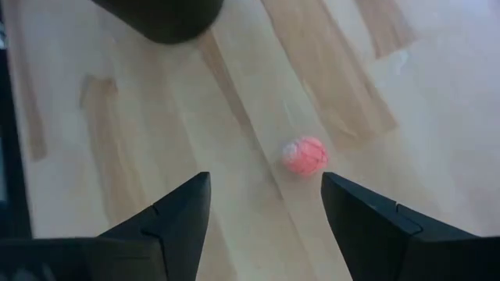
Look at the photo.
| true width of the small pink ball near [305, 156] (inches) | 1.1 |
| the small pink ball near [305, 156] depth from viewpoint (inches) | 6.1 |
